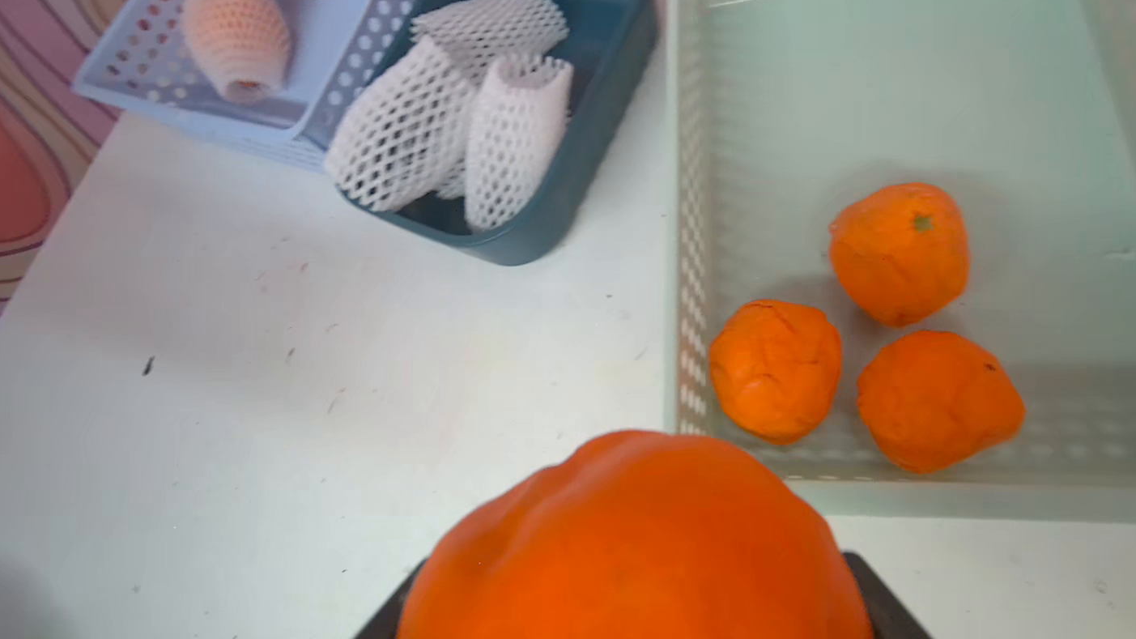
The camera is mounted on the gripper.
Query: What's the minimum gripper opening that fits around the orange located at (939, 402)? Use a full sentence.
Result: The real width of the orange located at (939, 402) is roughly 2.4 inches.
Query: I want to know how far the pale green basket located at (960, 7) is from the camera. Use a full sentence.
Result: The distance between the lens and the pale green basket located at (960, 7) is 14.1 inches.
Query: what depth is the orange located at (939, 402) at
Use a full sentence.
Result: The camera is separated from the orange located at (939, 402) by 9.3 inches.
